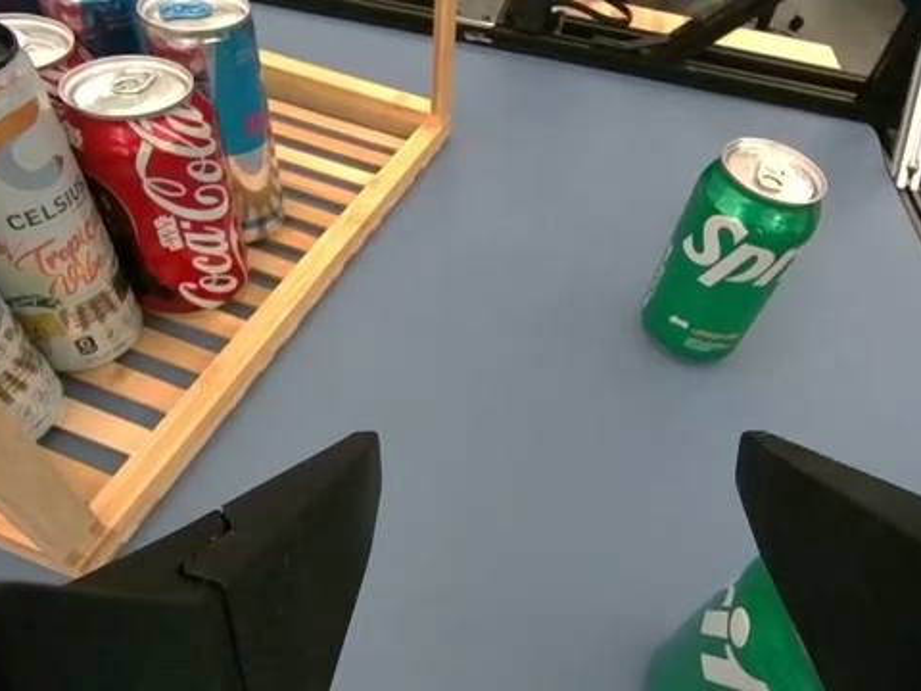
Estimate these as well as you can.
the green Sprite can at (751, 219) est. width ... 6.1 cm
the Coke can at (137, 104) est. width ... 6.0 cm
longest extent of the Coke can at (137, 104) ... 12.9 cm
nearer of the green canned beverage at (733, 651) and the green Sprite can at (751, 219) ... The green canned beverage
